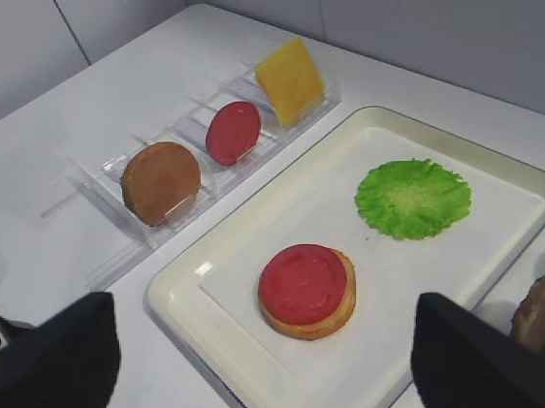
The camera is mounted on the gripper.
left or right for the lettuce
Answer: right
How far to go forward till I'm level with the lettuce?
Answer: 38.3 cm
